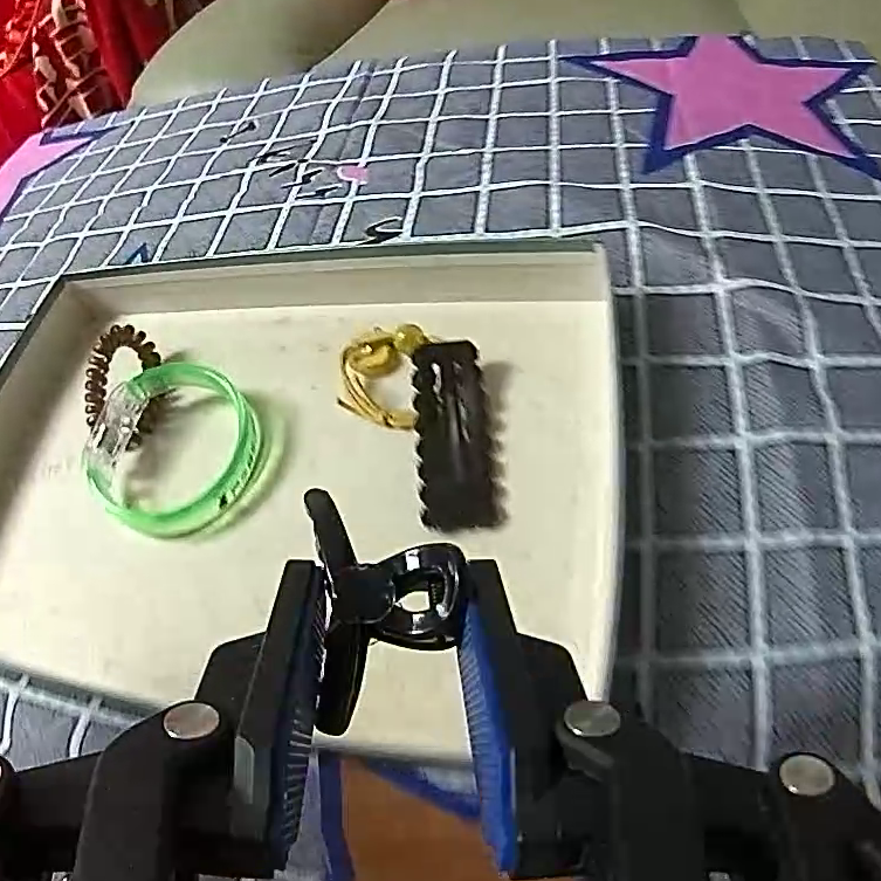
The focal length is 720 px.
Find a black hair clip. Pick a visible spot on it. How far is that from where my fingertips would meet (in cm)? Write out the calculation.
Where the fingertips would meet: pixel (391, 603), depth ≈ 12.9 cm
Black hair clip: pixel (447, 379), depth ≈ 28.5 cm
Ahead = object depth − fingertip depth = 28.5 − 12.9 = 15.6 cm
Right of the fingertips ≈ 2.3 cm
Down from the fingertips ≈ -4.7 cm
Total distance = √(ahead² + right² + down²) = √(15.6² + 2.3² + (-4.7)²) = 16.5 cm
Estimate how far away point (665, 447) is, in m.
0.260
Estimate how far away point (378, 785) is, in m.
0.205
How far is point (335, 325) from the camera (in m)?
0.337
